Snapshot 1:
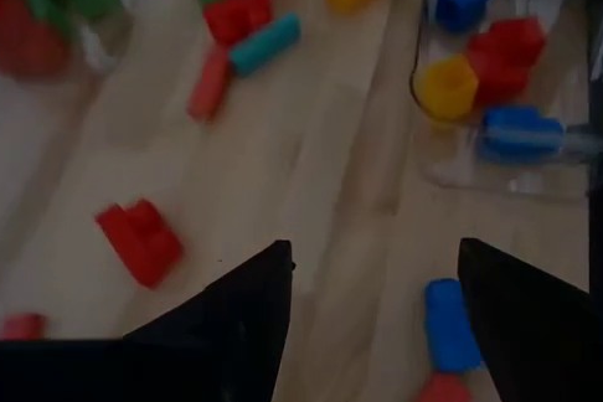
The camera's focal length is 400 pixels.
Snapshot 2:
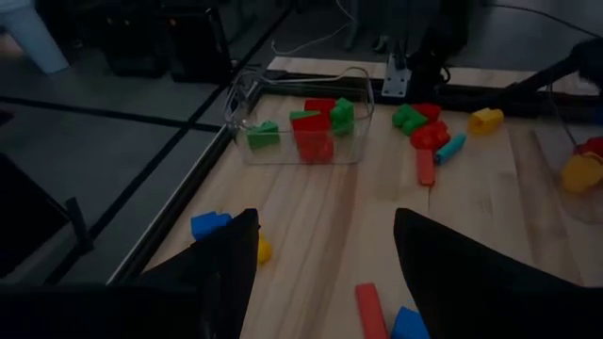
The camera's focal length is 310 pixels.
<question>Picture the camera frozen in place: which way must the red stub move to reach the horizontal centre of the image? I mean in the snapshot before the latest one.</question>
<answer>right</answer>
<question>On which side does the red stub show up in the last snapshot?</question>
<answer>right</answer>
